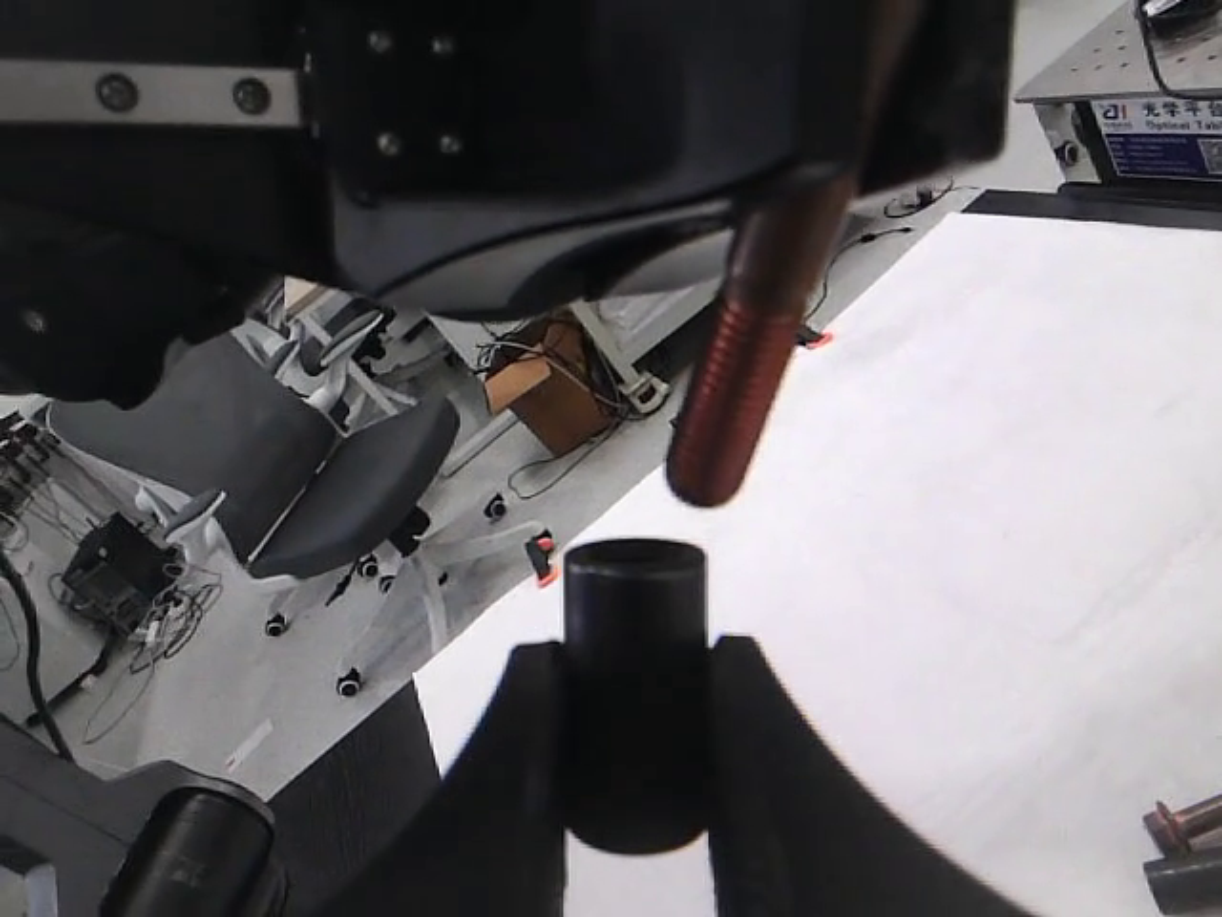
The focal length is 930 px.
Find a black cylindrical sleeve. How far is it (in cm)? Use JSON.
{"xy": [634, 619], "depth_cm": 10.3}
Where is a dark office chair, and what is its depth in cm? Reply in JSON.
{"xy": [335, 488], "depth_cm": 227.1}
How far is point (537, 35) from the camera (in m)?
0.097
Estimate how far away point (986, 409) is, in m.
0.578
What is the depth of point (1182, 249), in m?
0.583
